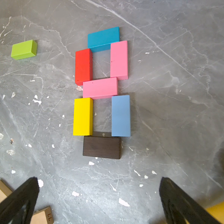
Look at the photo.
Is the pink crossbar located at (x=100, y=87) less than 0.11 meters from the gripper's fingertips?
a. Yes b. No
Answer:
b.
Fingers closer to the dark brown block located at (x=102, y=147) or the red block located at (x=83, y=65)?
a. the red block b. the dark brown block
Answer:
b.
The pink block located at (x=119, y=60) - right of the hand or not?
a. Yes b. No
Answer:
a.
Which of the two, the light blue block located at (x=120, y=115) or the teal block located at (x=103, y=37), is closer to the fingers of the gripper?
a. the teal block b. the light blue block
Answer:
b.
How far do the fingertips need to slide left or right to match up with the yellow block located at (x=83, y=116)?
a. 0.02 meters right b. 0.02 meters left
Answer:
b.
Work out how far the yellow block located at (x=83, y=116) is from the camera's viewpoint.
a. 0.10 meters b. 0.43 meters c. 0.05 meters d. 0.21 meters
Answer:
d.
From where this photo was taken, how far away is the pink block located at (x=119, y=60)?
a. 0.33 meters b. 0.53 meters c. 0.13 meters d. 0.21 meters
Answer:
d.
